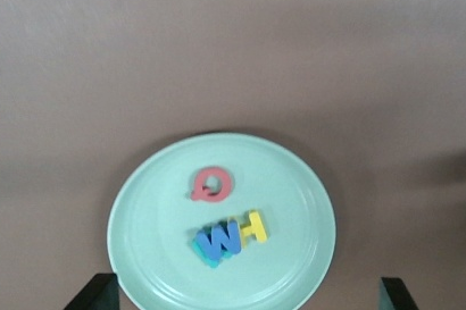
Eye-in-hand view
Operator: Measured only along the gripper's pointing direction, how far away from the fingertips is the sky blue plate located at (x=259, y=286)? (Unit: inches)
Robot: 10.0
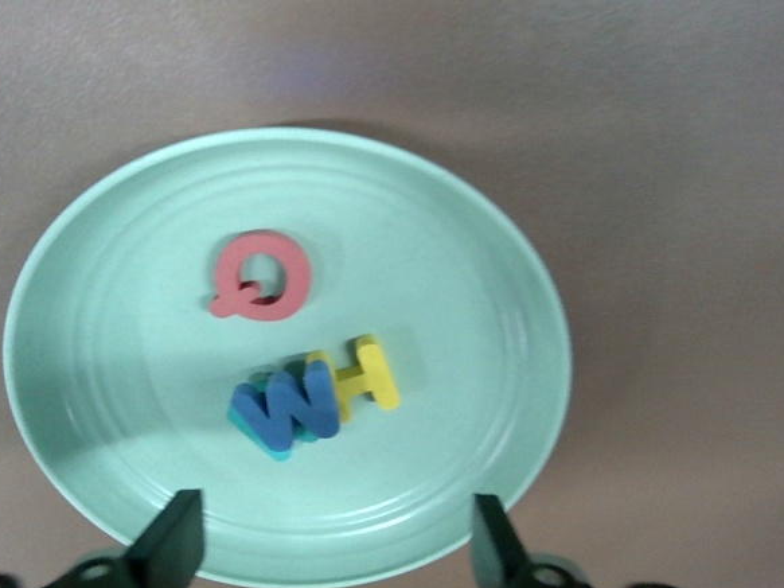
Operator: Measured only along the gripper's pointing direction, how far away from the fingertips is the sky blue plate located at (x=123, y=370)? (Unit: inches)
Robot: 1.6
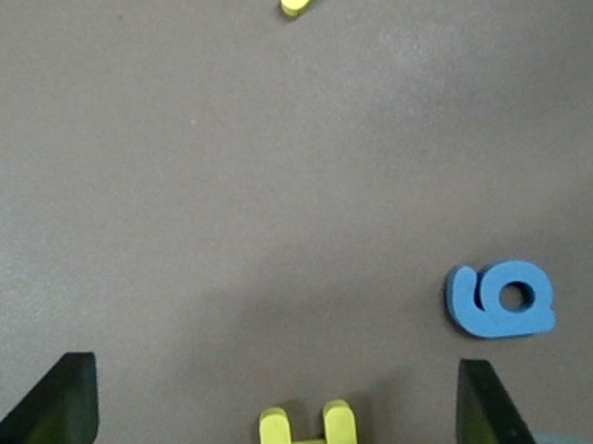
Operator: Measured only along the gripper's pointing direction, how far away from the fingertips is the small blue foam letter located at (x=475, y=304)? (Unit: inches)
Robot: 1.2
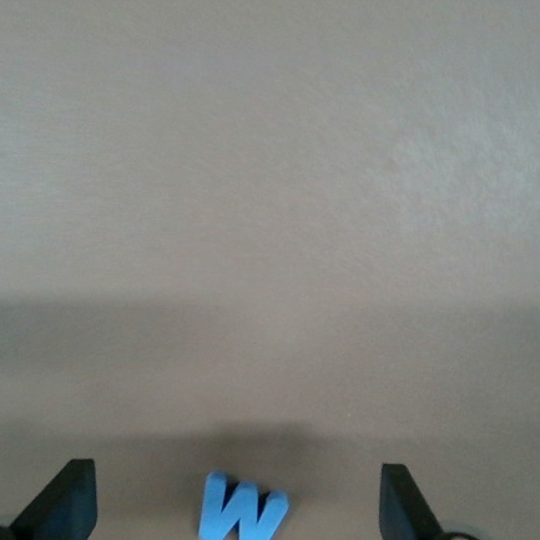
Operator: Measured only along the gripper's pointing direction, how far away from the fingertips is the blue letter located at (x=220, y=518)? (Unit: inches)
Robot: 1.7
